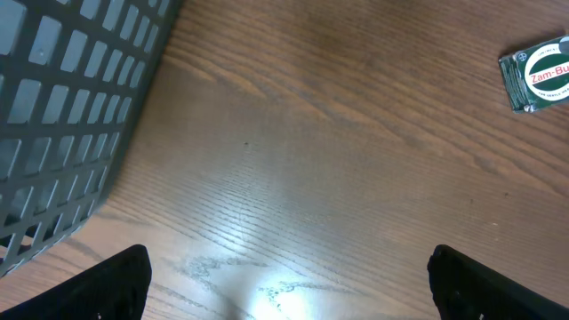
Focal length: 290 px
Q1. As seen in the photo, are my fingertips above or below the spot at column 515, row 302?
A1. above

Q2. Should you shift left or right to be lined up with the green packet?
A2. right

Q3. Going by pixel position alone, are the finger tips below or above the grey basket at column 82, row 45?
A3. below

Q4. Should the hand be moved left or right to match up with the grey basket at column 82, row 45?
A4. left

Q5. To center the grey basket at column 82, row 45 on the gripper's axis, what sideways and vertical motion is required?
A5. left: 5.1 inches, up: 2.3 inches

